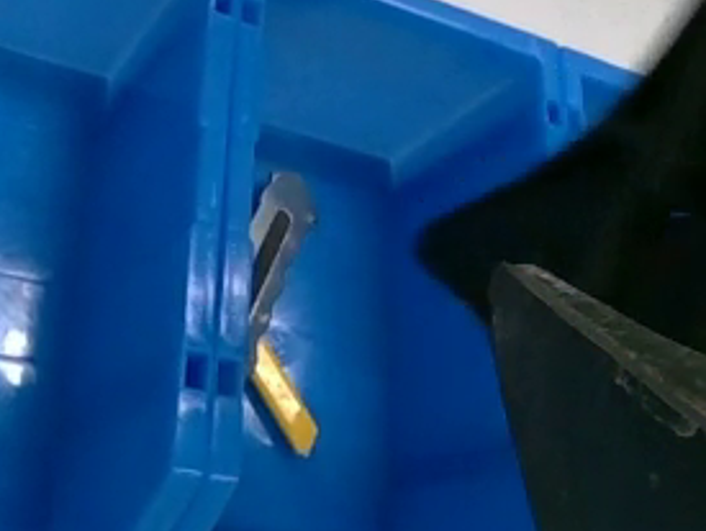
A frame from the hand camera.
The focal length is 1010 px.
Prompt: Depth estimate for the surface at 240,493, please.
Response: About 16.4 in from the camera.

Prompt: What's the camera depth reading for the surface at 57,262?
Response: About 15.8 in from the camera.

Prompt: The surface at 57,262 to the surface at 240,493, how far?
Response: The distance is about 4.7 in.

